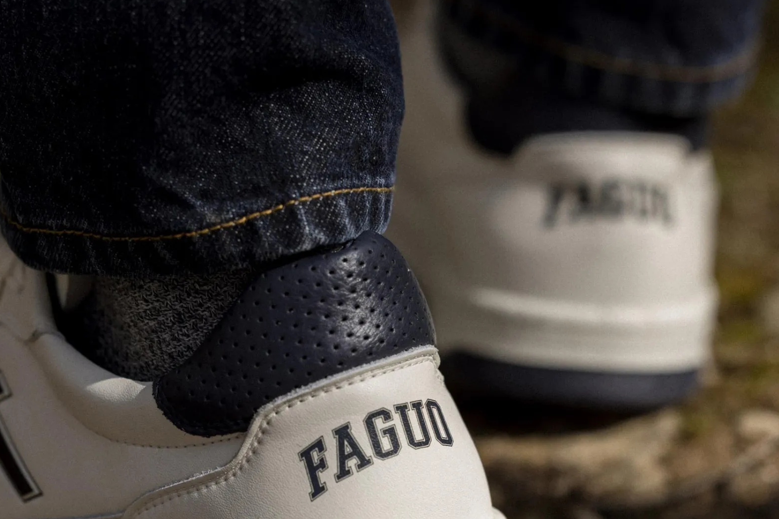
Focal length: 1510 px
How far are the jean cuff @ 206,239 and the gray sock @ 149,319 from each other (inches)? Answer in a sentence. distance from the jean cuff @ 206,239 to the gray sock @ 149,319 is roughly 2.2in
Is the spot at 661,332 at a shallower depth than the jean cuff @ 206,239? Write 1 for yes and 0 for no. 0
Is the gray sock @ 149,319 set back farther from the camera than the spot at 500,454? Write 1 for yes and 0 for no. 0
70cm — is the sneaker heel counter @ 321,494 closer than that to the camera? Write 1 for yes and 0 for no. 1
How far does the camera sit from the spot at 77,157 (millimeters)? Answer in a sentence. The estimated depth of the spot at 77,157 from the camera is 429mm.
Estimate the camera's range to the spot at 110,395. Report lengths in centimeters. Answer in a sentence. The spot at 110,395 lies at roughly 46.8cm from the camera.
